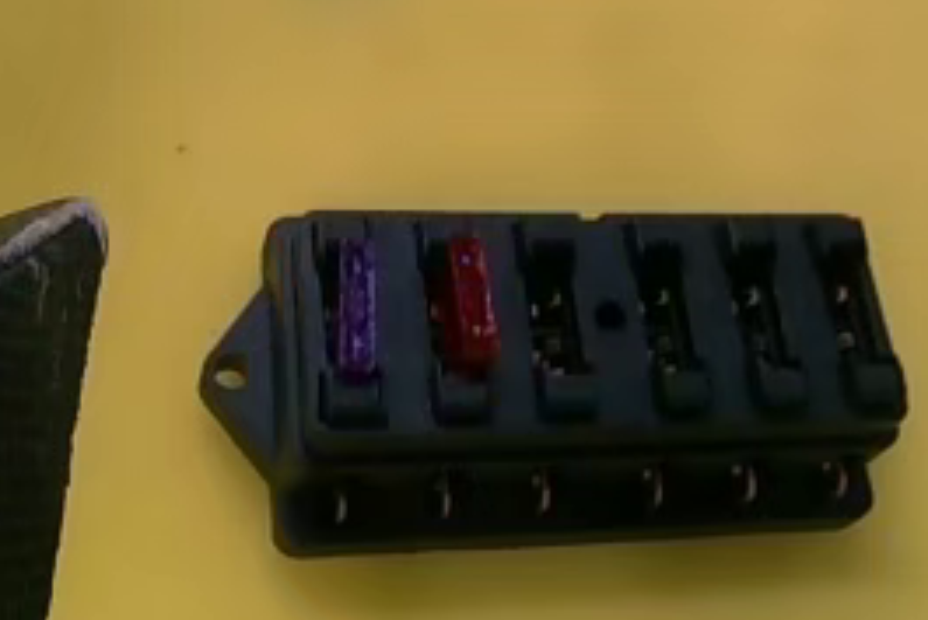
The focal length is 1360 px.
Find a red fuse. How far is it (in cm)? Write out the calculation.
Pixel: (464, 320)
Endpoints: (449, 238), (473, 372)
Apparent span = √((473 − 449)² + (372 − 238)²) = 136 px
Physical span ≈ 2.0 cm
Depth = focal length × physical span / apparent span = 1360 × 2.0 / 136 = 20.0 cm
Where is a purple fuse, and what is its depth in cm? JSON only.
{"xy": [355, 345], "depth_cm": 18.1}
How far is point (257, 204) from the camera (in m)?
0.22
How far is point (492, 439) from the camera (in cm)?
18.2
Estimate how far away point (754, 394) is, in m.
0.19
